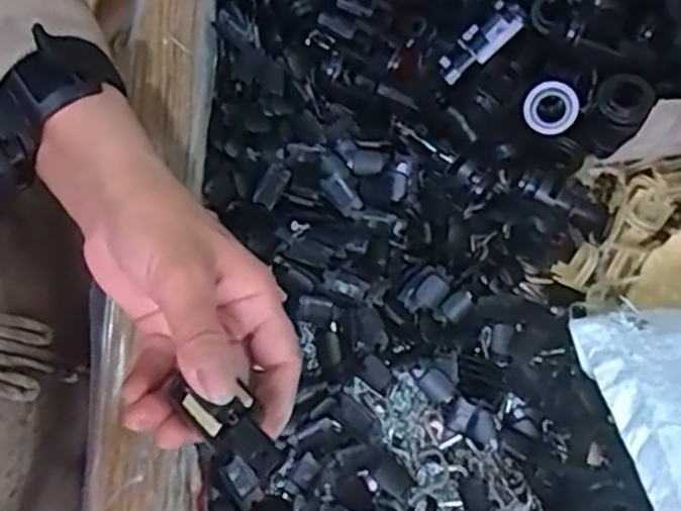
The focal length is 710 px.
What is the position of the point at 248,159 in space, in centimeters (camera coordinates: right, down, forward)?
(-5.1, -5.3, 38.7)

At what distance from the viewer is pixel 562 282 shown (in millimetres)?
378

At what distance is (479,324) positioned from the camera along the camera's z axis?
36.9 centimetres

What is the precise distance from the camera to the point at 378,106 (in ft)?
1.31

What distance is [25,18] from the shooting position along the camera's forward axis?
31.1 cm

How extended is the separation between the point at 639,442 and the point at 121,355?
9.38 inches

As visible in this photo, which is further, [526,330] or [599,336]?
[526,330]

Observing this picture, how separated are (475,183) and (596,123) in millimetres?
76

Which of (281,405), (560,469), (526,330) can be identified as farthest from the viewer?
(526,330)

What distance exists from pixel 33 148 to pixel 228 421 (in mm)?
155

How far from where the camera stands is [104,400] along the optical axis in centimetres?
34.0

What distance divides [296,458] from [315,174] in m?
0.15

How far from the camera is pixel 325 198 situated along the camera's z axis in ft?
1.24

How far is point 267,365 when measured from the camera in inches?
12.02

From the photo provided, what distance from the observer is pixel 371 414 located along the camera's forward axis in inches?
13.55

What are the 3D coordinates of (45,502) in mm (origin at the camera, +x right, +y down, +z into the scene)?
(-157, 132, 377)

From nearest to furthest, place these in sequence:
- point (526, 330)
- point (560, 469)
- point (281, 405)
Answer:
1. point (281, 405)
2. point (560, 469)
3. point (526, 330)

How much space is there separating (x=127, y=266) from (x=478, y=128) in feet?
0.68

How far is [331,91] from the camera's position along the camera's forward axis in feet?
1.32

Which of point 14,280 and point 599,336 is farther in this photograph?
point 14,280

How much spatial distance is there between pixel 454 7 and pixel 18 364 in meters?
0.29

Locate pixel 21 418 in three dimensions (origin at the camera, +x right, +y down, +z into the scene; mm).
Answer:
(-158, 81, 350)
